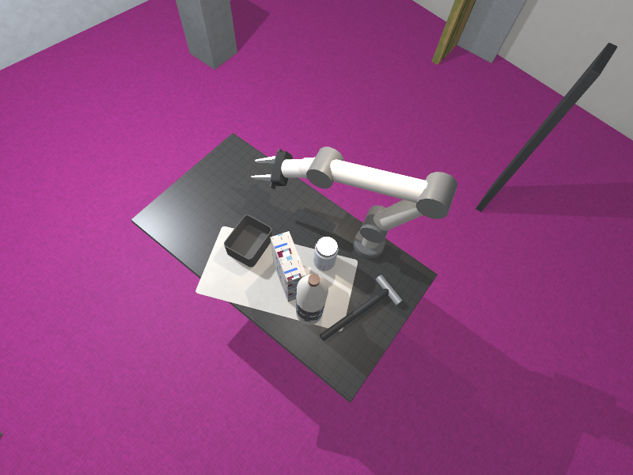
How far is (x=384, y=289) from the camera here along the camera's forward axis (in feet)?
4.33

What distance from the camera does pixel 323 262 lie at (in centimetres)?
128.4

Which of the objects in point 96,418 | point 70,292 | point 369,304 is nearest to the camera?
point 369,304

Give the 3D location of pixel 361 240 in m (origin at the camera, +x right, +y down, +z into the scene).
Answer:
(0.158, 0.010, 1.365)

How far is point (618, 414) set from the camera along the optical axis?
1.90 metres

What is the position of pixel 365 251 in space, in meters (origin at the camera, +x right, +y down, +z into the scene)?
(0.169, 0.048, 1.361)

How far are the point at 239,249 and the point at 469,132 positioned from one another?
77.52 inches

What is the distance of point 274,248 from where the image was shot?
1.18 meters

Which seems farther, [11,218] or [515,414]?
[11,218]

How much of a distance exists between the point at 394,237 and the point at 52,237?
6.214ft

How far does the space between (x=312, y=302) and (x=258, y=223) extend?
0.43 meters

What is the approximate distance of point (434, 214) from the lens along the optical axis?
3.356ft

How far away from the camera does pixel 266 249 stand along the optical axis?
1.38 metres

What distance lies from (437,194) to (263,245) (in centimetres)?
61.2

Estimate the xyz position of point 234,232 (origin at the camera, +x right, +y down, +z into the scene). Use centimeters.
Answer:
(-28.0, -1.8, 134.1)

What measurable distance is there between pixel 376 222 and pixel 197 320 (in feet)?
3.93

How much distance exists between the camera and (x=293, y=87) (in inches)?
107.68

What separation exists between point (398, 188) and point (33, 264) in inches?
79.28

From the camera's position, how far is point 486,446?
181.1cm

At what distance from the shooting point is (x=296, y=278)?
112.9 centimetres

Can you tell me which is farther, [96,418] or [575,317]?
[575,317]

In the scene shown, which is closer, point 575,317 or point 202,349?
point 202,349

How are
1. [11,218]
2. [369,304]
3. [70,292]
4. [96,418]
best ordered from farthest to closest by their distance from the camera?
[11,218] → [70,292] → [96,418] → [369,304]
